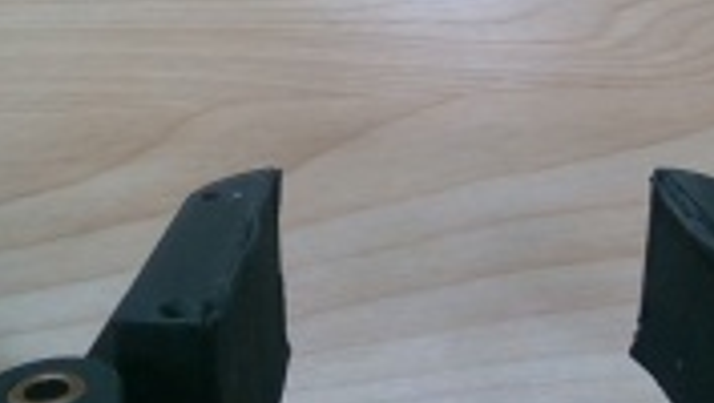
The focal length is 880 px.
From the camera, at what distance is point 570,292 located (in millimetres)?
166

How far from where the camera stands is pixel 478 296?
0.547ft

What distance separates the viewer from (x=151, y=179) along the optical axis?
0.19 m

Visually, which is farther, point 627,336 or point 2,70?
point 2,70

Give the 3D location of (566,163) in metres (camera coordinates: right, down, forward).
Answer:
(0.044, -0.008, 0.182)

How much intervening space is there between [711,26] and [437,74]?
6.6 cm

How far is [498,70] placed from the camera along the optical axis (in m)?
0.20

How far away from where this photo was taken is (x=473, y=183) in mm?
181

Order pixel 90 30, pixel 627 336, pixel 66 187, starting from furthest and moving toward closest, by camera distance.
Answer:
pixel 90 30 → pixel 66 187 → pixel 627 336

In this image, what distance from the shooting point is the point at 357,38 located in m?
0.20

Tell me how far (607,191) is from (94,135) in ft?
0.36

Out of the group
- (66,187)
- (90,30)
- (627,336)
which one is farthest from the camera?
(90,30)

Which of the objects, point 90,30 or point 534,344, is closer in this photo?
point 534,344

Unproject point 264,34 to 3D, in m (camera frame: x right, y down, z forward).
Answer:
(-0.022, -0.040, 0.207)

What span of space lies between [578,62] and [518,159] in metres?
0.03

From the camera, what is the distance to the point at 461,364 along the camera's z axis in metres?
0.16

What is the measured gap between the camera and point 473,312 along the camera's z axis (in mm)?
165

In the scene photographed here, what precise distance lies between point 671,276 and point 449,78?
109mm

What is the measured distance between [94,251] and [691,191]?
0.12 metres

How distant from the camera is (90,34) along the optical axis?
211 millimetres

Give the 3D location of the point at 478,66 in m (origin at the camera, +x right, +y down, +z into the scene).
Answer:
(0.028, -0.031, 0.198)

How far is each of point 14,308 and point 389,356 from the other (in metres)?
0.07
